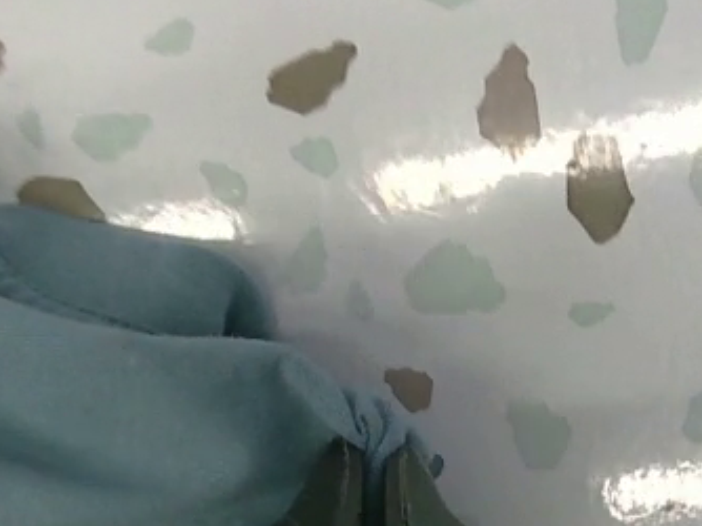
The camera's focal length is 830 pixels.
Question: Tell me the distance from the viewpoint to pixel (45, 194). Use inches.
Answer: It's roughly 7.2 inches from the lens.

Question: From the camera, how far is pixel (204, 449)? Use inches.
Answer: Somewhere near 6.1 inches.

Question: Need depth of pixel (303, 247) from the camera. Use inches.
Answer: Pixel (303, 247) sits about 6.8 inches away.

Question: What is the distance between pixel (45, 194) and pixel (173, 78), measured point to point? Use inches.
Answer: They're about 1.5 inches apart.

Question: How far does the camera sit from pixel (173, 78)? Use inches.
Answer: It's roughly 6.9 inches from the lens.

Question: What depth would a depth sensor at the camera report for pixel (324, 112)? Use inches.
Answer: Somewhere near 6.7 inches.

